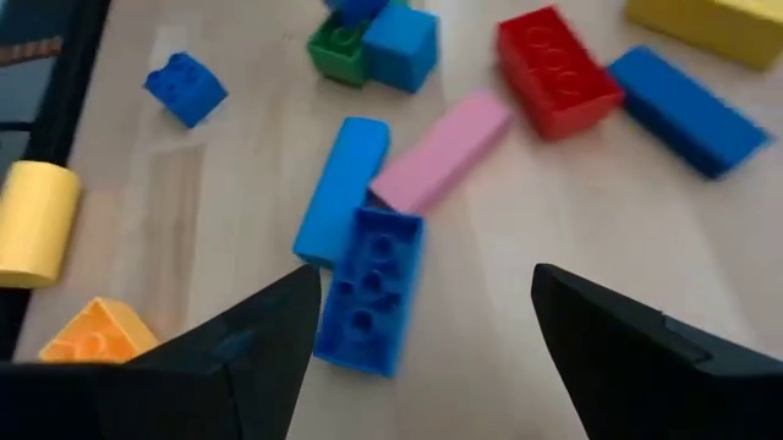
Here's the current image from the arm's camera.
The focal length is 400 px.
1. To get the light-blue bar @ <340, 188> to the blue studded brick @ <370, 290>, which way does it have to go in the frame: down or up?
down
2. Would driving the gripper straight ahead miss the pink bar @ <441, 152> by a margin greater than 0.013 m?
yes
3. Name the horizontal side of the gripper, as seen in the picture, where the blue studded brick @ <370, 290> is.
left
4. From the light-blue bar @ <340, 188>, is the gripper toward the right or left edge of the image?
right
